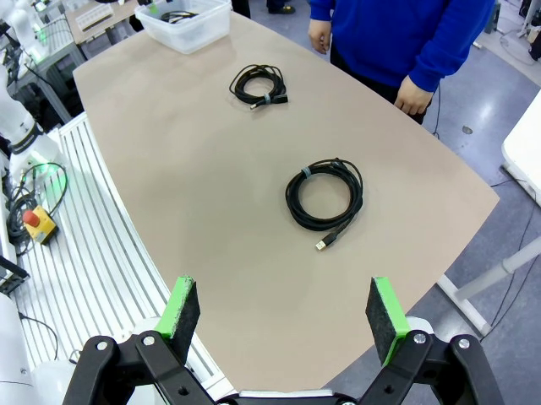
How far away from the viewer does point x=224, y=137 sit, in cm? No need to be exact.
Estimated at 62 centimetres.
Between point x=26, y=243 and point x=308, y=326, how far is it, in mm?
approx 834 millimetres
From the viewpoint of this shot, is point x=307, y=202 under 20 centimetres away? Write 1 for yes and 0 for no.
0
